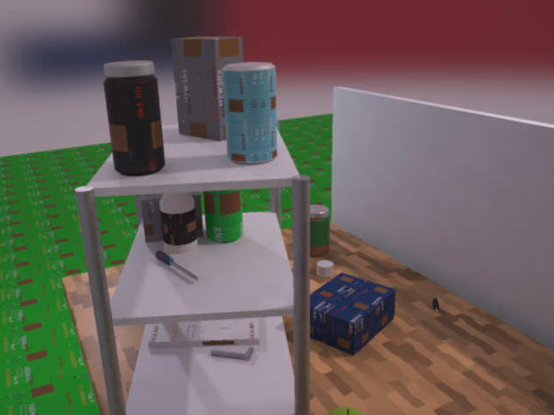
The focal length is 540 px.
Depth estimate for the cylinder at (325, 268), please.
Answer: 1155 millimeters.
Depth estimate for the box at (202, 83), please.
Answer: 803 millimeters.
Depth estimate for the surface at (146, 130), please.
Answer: 631 millimeters.
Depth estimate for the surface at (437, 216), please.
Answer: 1124 millimeters.
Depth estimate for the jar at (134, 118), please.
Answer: 620 millimeters.
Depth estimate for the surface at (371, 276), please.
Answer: 1162 millimeters.
